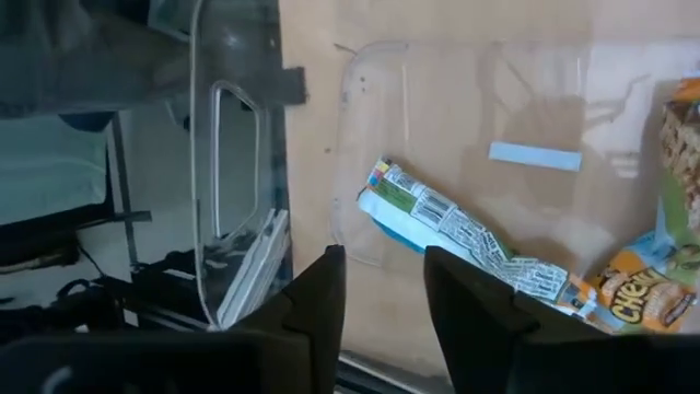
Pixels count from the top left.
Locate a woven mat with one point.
woven mat not found
